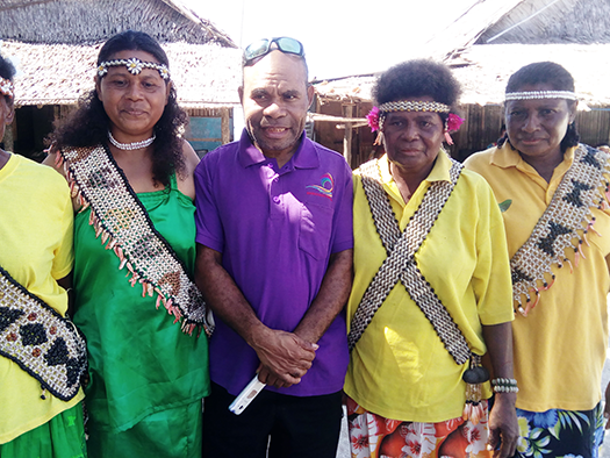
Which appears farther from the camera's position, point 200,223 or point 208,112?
point 208,112

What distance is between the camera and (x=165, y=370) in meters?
2.04

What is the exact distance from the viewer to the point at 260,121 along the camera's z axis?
2.10m

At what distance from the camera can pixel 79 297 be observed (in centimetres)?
204

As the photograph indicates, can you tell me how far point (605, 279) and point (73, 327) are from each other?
229 centimetres

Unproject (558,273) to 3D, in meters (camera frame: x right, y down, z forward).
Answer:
(1.08, 0.19, 2.21)

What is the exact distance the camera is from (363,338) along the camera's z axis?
2140mm

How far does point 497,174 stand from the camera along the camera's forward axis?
7.70 feet

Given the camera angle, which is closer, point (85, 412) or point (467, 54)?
point (85, 412)

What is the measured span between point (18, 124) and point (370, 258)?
12.2 metres

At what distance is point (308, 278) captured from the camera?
208cm

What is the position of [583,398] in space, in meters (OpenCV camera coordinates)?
(1.19, 0.72, 2.22)

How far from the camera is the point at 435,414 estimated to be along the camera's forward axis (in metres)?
2.08

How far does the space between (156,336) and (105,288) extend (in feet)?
0.94

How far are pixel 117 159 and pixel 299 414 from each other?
53.7 inches

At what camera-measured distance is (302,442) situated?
2129mm

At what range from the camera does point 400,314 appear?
2.06 meters

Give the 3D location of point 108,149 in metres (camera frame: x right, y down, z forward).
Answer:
(-0.88, -0.36, 2.16)

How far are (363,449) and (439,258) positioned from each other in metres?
0.92

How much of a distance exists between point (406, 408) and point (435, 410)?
120 millimetres

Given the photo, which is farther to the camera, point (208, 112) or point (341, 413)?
point (208, 112)
